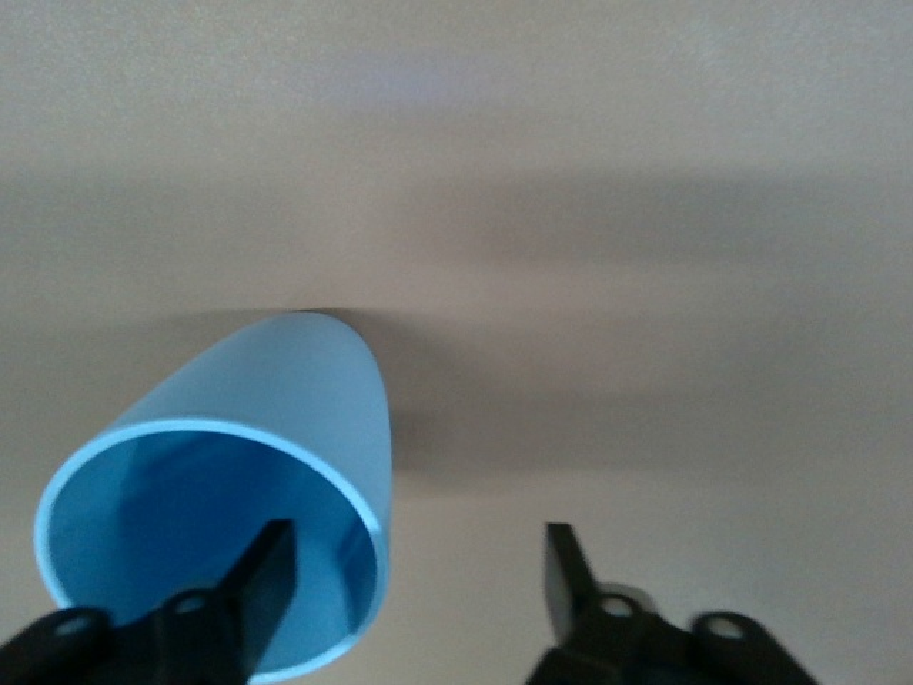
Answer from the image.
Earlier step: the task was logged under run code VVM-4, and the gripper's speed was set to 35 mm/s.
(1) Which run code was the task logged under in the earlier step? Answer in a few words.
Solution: Run code VVM-4
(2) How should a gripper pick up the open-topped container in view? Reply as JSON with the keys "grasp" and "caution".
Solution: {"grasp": "put one finger inside the opening and the other outside, then pinch the wall at the rim", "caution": "close gently so the wall is not bent or the cup tipped over"}
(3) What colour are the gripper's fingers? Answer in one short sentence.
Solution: The gripper's fingers are black.
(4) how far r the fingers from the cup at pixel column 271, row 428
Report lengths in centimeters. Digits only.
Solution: 7.0
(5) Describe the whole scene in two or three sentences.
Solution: A light blue cup stands on a plain, pale greyish surface, with its open end towards the camera. Two black gripper fingers reach in from the bottom edge, the left one overlapping the cup's opening. Soft shadows fall across the surface to the right of the cup.
